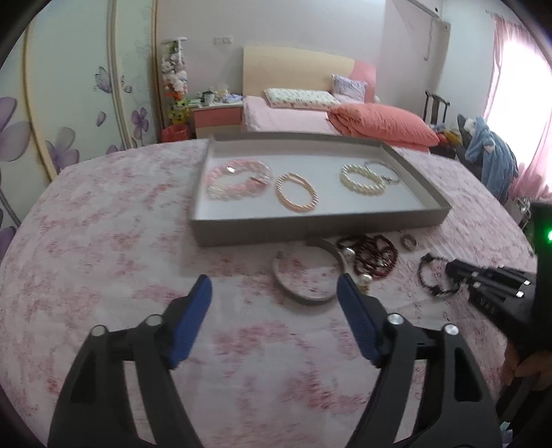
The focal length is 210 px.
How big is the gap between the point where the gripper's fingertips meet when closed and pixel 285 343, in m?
0.052

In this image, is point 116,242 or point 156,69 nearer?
point 116,242

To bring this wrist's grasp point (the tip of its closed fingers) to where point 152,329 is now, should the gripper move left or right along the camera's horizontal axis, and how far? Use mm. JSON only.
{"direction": "left", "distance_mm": 45}

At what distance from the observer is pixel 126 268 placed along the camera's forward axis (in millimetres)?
165

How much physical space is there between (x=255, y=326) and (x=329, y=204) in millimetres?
167

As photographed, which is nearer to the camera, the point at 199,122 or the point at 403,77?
the point at 199,122

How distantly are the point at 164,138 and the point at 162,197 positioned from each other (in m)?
1.789

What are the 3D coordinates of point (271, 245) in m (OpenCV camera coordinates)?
(-0.004, 0.020, 0.202)

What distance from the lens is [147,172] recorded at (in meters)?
0.286

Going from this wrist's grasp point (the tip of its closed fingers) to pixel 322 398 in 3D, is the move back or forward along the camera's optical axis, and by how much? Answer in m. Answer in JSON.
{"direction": "back", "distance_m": 0.025}

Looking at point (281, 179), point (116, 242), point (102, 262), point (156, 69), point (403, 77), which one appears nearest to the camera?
point (102, 262)

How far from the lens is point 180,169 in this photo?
0.292 m

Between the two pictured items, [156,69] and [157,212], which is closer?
[157,212]

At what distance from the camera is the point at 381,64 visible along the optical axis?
173.2cm

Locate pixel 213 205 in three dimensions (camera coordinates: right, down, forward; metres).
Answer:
(-0.071, -0.022, 0.234)

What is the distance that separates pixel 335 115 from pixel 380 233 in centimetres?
144.1

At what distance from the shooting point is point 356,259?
19.1 centimetres

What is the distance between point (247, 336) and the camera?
13.8 centimetres

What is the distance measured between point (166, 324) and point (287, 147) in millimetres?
327

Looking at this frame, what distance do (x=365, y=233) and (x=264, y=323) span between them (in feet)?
0.470

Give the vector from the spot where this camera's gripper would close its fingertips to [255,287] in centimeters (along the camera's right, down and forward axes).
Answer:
(-1.6, 1.7, 3.8)

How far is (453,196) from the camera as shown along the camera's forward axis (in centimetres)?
30.9

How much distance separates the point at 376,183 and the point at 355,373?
26.7 centimetres

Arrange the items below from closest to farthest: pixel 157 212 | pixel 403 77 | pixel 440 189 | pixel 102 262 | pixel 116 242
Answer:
pixel 102 262, pixel 116 242, pixel 157 212, pixel 440 189, pixel 403 77

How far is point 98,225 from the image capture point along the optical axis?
7.85 inches

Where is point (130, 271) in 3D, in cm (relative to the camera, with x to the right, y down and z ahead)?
(-13.7, 4.5, 16.4)

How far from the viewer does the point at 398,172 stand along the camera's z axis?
1.067ft
